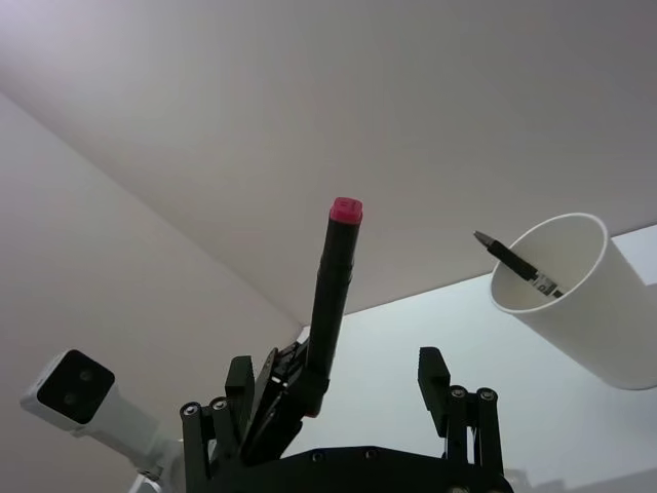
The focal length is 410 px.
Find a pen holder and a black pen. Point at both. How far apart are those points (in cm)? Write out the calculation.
Pen holder: pixel (603, 318), depth ≈ 25.0 cm
Black pen: pixel (496, 249), depth ≈ 32.8 cm
Gap across the image ≈ 5.5 cm
Depth gap = 32.8 - 25.0 = 7.8 cm
Distance = √(gap across the image² + depth gap²) = √(5.5² + 7.8²) = 9.5 cm
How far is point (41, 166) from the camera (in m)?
0.737
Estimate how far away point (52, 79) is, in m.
0.666
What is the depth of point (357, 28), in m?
0.369
